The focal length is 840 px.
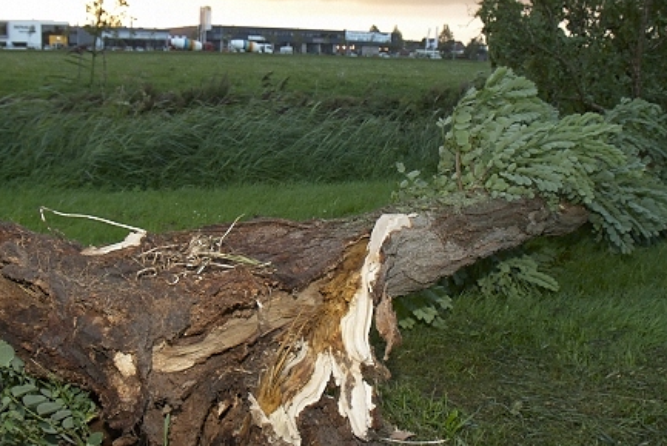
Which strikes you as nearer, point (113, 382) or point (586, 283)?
point (113, 382)

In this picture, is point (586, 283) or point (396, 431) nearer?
point (396, 431)

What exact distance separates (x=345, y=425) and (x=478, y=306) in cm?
237

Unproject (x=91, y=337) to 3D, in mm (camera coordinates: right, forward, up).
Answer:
(-981, 3431, -465)

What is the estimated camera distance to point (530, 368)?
5411 millimetres

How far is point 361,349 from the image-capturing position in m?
4.24

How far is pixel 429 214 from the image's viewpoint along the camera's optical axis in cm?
507

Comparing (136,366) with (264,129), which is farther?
(264,129)

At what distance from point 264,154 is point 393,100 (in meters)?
4.81

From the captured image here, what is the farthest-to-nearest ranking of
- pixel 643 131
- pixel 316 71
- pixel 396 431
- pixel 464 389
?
pixel 316 71 > pixel 643 131 > pixel 464 389 > pixel 396 431

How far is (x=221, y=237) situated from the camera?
419 cm

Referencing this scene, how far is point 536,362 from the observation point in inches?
217

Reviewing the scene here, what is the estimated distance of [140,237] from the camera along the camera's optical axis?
13.6 ft

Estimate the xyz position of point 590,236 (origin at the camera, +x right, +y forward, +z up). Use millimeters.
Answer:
(2325, 7604, -117)

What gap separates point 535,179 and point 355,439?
2465 millimetres

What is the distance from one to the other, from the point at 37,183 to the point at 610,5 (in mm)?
7064

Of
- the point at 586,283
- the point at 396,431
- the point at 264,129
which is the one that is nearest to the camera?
the point at 396,431

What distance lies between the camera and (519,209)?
5.68 metres

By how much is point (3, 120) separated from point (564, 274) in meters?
6.99

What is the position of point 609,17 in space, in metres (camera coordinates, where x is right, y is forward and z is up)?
(3.44, 10.40, 2.57)

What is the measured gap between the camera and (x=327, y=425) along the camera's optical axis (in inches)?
160

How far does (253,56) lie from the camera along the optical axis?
35719mm

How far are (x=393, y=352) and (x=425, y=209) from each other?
1.03 metres
